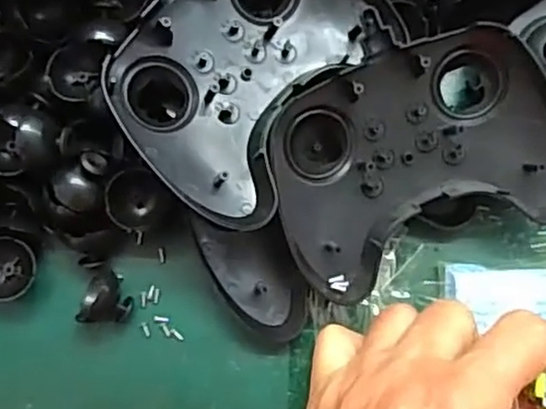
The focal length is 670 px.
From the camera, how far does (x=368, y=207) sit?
295 mm

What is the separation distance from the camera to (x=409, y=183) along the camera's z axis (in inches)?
11.72

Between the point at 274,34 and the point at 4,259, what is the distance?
15.4 centimetres

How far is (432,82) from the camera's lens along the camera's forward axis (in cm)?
29.4

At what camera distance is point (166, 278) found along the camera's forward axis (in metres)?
0.305

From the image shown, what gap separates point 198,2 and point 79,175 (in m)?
0.090

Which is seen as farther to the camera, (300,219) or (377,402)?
(300,219)

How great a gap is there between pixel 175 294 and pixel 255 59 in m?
0.111

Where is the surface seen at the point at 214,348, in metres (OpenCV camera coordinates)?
(-0.027, 0.064, 0.299)

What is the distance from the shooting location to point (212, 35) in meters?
0.285

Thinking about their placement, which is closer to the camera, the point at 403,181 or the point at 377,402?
the point at 377,402

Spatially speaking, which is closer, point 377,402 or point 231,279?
point 377,402

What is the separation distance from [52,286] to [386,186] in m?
0.158

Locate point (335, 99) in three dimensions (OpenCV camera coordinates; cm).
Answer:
(2.6, -4.4, 28.5)

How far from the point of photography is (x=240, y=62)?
289 millimetres

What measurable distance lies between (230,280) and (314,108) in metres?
0.083

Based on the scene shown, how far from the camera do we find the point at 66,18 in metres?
0.289

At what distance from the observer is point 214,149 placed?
277mm

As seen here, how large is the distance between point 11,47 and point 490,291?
229 millimetres

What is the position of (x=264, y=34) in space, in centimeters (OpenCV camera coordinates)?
(-0.4, -7.4, 29.2)

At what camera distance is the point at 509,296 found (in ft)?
0.959
